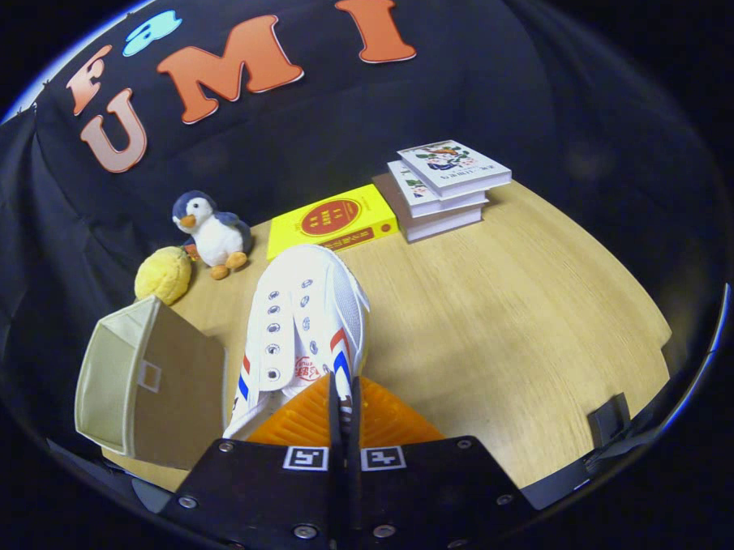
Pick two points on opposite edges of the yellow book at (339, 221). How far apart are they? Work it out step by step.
Physical size ~ 25.6 cm
Edges: (269, 243), (389, 206)
Size in the image = sqrt((389 - 269)**2 + (243 - 206)**2) = 126 px
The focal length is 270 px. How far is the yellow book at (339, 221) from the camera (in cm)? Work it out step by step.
Distance from the camera = focal length * physical size / size in the image = 270 * 25.6 / 126 = 54.9 cm
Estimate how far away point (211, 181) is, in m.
0.697
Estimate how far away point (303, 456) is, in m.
0.063
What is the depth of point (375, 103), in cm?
57.1
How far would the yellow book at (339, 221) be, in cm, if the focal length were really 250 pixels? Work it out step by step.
Distance from the camera = focal length * physical size / size in the image = 250 * 25.6 / 126 = 50.8 cm
